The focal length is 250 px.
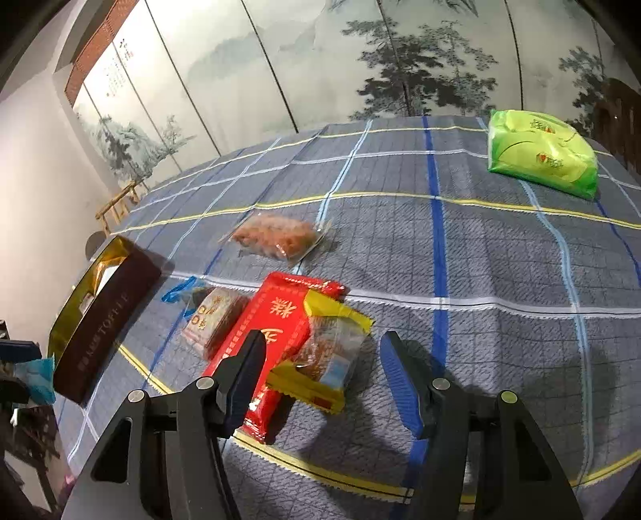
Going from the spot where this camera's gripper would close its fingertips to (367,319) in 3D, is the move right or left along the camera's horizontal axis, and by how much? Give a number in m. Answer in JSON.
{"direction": "right", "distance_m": 0.025}

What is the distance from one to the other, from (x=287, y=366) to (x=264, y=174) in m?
0.32

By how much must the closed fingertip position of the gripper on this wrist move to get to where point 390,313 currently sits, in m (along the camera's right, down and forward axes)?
(0.038, -0.012, 0.008)

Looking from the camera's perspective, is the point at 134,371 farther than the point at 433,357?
Yes

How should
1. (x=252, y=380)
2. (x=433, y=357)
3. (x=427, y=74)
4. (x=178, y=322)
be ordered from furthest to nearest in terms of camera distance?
1. (x=427, y=74)
2. (x=178, y=322)
3. (x=433, y=357)
4. (x=252, y=380)

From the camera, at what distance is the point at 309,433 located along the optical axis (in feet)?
0.34

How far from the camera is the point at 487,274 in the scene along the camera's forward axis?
0.427ft

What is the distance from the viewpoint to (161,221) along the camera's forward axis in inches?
15.32

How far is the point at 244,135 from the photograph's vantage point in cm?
104.2

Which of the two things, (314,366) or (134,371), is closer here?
(314,366)

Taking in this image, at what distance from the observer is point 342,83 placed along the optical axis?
731 mm

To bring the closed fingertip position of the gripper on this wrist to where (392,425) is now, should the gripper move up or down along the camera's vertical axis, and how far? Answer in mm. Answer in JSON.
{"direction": "down", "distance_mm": 35}

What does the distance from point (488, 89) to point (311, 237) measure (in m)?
0.96

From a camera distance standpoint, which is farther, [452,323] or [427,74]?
[427,74]

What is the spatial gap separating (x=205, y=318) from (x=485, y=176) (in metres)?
0.27

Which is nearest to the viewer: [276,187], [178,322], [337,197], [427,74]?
[178,322]

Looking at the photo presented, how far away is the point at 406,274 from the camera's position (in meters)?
0.15

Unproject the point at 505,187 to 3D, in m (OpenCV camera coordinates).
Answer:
(0.173, -0.079, 0.176)

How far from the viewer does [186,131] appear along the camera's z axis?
1096 millimetres

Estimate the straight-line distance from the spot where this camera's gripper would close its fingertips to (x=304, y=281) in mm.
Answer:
46

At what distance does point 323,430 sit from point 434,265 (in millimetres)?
118

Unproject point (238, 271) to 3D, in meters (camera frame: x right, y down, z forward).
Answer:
(-0.071, 0.001, 0.206)

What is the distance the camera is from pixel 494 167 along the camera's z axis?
189 millimetres

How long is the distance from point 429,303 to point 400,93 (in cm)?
89.4

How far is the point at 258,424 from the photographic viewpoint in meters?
0.11

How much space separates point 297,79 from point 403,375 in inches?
41.57

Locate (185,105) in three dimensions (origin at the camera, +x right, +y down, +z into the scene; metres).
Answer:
(-0.722, -0.882, 0.946)
